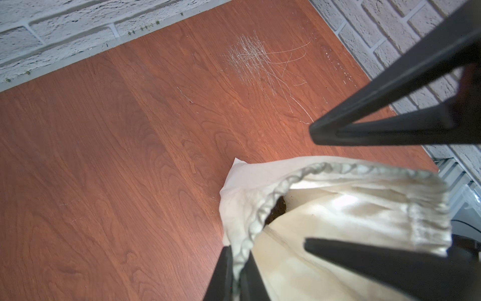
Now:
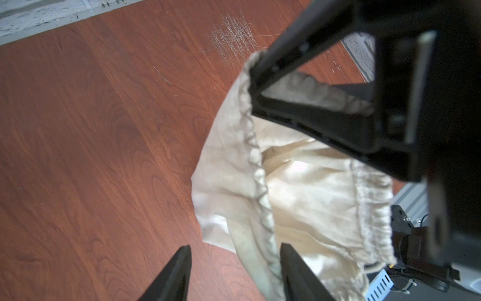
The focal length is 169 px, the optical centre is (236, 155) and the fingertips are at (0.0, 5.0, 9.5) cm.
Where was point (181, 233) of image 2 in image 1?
[207, 243]
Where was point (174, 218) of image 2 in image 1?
[200, 229]
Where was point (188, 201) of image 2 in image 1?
[212, 213]
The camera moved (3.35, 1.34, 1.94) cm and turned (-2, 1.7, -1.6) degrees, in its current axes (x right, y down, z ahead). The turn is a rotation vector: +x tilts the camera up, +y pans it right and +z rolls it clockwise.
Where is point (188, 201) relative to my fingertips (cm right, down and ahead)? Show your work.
Same point in image 1: (212, 213)
Lens distortion: small
With the camera's turn undone = (212, 213) rotated by (2, -1.7, 1.6) degrees = (206, 206)
Parallax in x = 206 - 188 = 18 px
Pixels from centre = 206 - 236 = -30 px
Depth = (focal length * move right - pixels from centre * move ahead) / parallax = (169 * 3.35 - (-30) * 1.94) / 18 = (566.15 - (-58.2)) / 18 = 624.35 / 18 = 34.7 cm
Right of the camera ≈ -10.0 cm
Down from the camera ≈ 8.9 cm
Offset = (right, down, depth) - fingertips = (-10.0, 8.9, 34.7) - (0.0, 5.0, 9.5) = (-10.0, 3.9, 25.2) cm
Between the fingers? no
